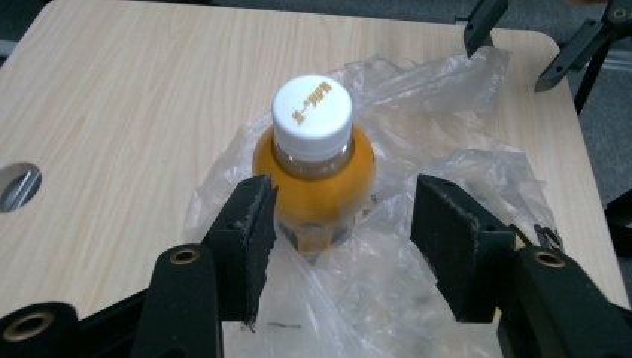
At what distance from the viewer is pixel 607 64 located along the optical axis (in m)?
1.141

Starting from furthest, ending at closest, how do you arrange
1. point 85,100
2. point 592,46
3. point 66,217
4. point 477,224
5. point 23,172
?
point 85,100
point 23,172
point 66,217
point 592,46
point 477,224

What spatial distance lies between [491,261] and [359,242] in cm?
13.4

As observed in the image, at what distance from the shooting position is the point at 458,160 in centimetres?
21.4

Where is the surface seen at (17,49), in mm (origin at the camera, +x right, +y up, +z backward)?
(-335, 145, -361)

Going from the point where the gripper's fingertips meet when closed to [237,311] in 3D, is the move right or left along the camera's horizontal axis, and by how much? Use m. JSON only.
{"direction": "left", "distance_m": 0.028}

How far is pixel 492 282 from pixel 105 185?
31.4 cm

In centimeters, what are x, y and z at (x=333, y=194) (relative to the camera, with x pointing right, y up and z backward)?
(0.7, -0.6, -13.7)

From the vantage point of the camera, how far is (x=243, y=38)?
362 millimetres

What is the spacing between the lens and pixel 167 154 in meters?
0.300

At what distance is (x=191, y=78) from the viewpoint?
1.110 feet

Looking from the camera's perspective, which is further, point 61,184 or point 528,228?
point 61,184

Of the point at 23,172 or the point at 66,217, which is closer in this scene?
the point at 66,217

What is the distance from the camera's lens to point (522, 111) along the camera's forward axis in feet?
1.043

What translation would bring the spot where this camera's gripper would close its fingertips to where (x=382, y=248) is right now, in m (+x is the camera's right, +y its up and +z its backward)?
(0.031, -0.035, -0.087)

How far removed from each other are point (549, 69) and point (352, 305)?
17.9 centimetres

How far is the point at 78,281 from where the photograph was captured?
253 millimetres

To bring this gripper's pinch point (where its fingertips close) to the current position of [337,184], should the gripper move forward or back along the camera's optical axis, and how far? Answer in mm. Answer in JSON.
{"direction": "forward", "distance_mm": 22}

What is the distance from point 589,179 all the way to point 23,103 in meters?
0.551

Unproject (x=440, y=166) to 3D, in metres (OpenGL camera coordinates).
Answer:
(0.082, 0.009, -0.214)

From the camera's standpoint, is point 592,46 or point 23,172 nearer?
point 592,46

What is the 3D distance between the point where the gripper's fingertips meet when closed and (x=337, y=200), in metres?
0.026

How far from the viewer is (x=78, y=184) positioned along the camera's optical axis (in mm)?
288

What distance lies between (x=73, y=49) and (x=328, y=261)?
377mm

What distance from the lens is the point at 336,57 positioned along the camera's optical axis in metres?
0.348

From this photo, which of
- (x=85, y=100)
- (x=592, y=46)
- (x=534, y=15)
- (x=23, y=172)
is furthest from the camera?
(x=534, y=15)

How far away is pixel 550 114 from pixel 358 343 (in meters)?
0.292
